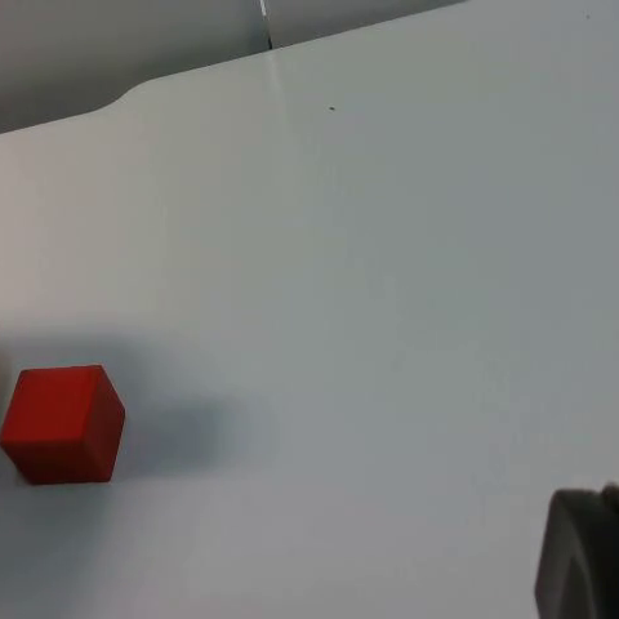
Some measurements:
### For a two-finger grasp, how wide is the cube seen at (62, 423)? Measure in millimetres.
approx. 69 mm

